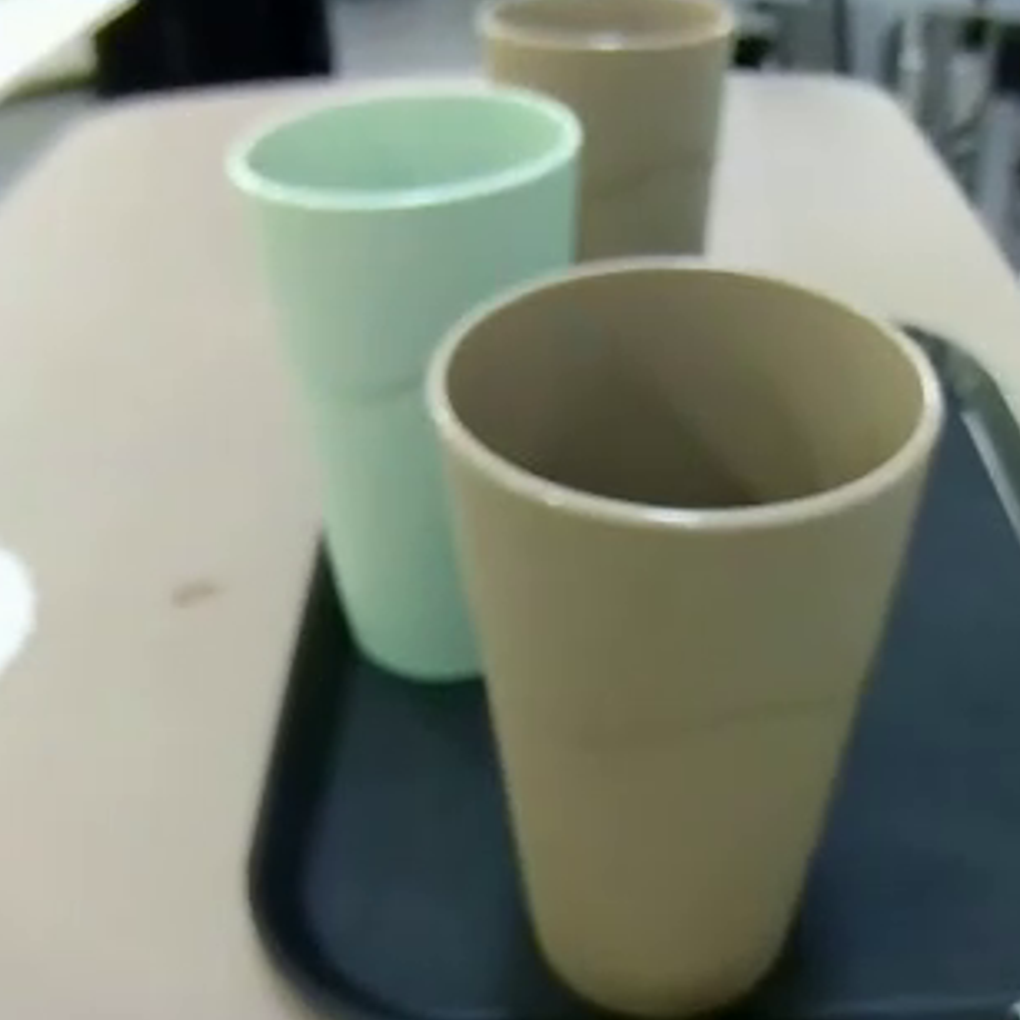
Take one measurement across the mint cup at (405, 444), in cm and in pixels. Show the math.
True size: about 17.3 cm
Opposite edges: (405, 88), (405, 676)
Size in the image = 676 - 88 = 588 px
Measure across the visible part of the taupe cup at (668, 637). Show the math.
True size: about 7.1 cm
Opposite edges: (466, 581), (860, 691)
Size in the image = sqrt((860 - 466)^2 + (691 - 581)^2) = 409 px
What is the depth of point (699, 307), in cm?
22.8
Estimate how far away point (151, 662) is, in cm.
38.0
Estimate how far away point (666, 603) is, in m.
0.180
